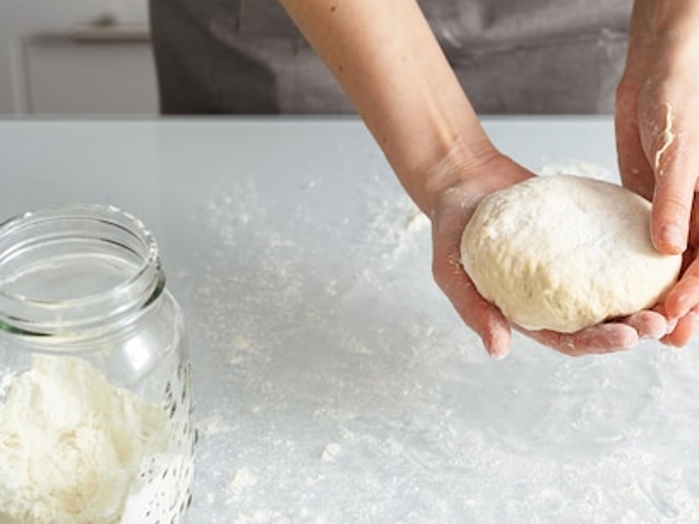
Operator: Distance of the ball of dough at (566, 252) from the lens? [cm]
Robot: 121.4 centimetres.
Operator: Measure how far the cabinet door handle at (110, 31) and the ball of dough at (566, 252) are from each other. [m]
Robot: 1.207 metres.
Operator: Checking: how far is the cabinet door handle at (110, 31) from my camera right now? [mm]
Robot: 2293 millimetres.
